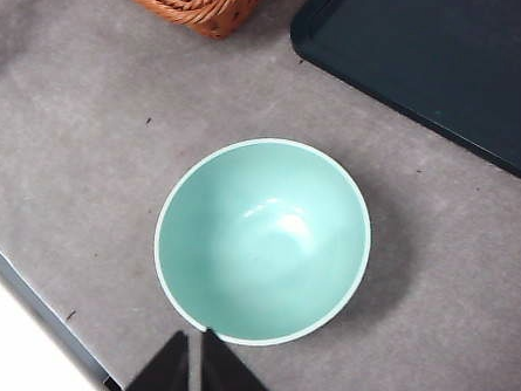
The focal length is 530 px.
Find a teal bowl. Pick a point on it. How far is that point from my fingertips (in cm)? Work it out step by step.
Where the fingertips would meet: at (196, 347), depth ≈ 12.3 cm
Teal bowl: at (261, 237), depth ≈ 35.0 cm
Ahead = object depth - fingertip depth = 35.0 - 12.3 = 22.7 cm
Right of the fingertips ≈ 4.5 cm
Down from the fingertips ≈ -1.9 cm
Distance = √(ahead² + right² + down²) = √(22.7² + 4.5² + (-1.9)²) = 23.2 cm
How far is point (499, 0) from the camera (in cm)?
35.1
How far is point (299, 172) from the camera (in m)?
0.33
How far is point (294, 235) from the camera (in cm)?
34.4
